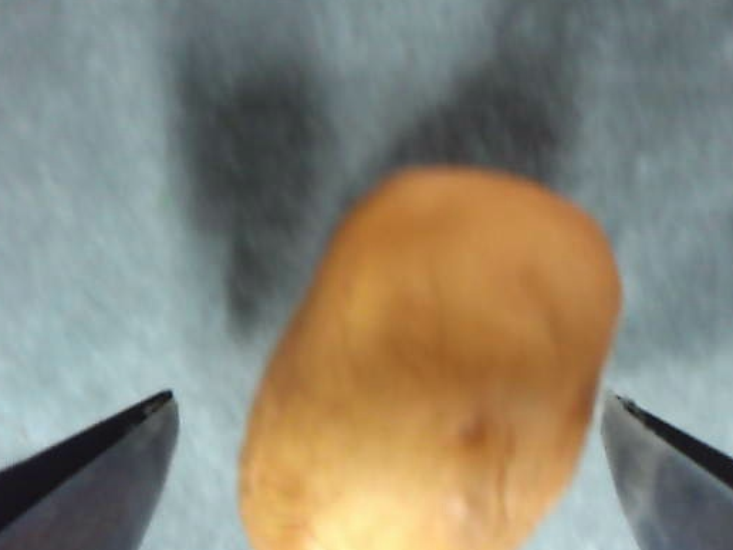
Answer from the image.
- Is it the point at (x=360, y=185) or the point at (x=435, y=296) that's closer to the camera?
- the point at (x=435, y=296)
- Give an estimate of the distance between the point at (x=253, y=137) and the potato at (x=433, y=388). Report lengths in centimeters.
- about 7.2 centimetres
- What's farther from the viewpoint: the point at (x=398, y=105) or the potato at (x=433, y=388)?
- the point at (x=398, y=105)
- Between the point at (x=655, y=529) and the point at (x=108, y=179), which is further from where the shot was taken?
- the point at (x=108, y=179)
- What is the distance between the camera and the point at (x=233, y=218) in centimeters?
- about 14.5 centimetres
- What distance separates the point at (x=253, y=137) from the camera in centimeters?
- about 13.9 centimetres
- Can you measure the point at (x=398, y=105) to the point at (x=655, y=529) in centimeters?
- about 9.4 centimetres
